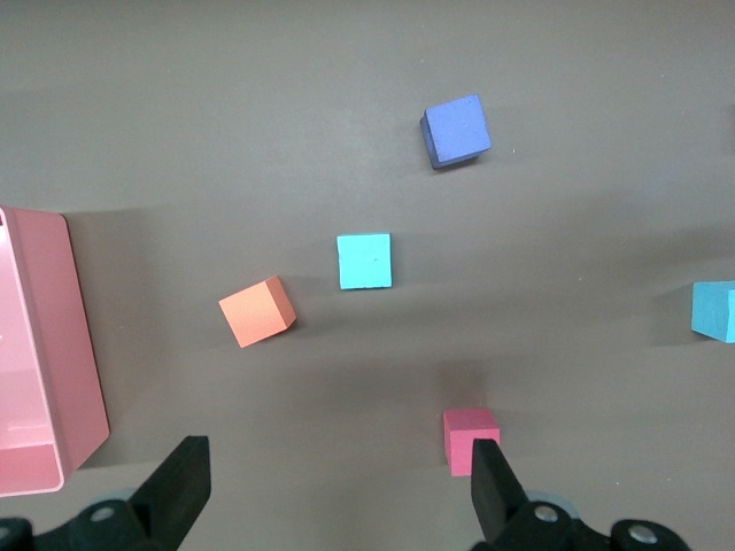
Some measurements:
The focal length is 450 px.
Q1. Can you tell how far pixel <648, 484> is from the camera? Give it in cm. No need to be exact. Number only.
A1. 59

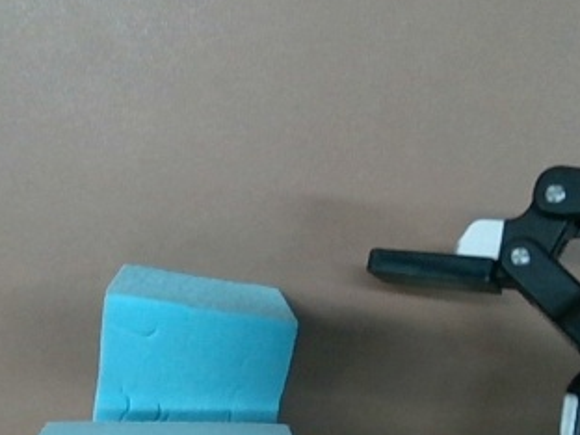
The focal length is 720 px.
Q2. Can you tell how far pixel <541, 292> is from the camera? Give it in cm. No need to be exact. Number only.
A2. 19

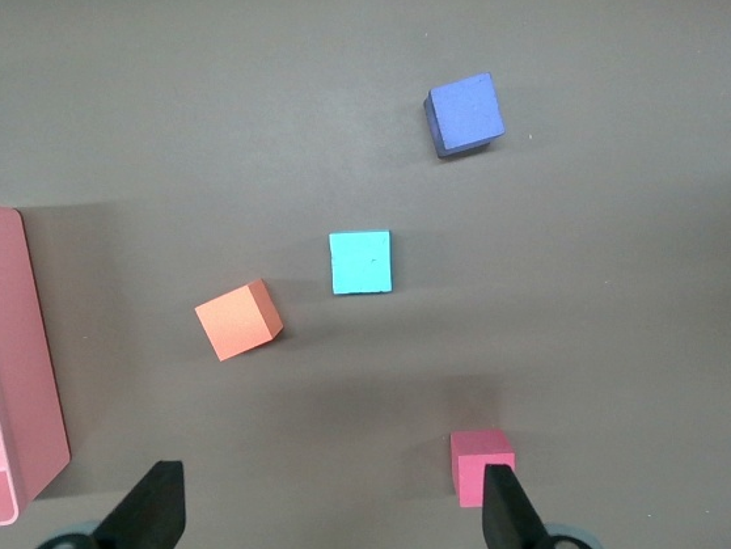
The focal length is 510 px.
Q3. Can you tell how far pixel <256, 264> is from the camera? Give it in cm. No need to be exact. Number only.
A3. 56

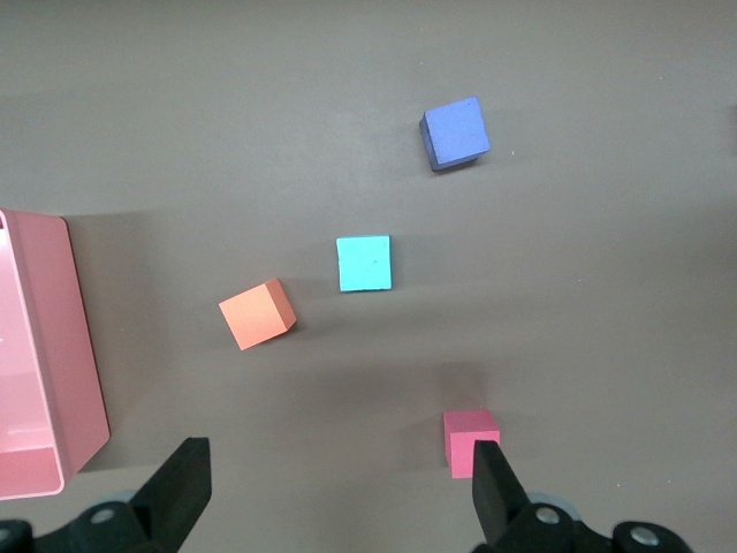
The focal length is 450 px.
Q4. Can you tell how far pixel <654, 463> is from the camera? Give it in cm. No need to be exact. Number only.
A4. 59

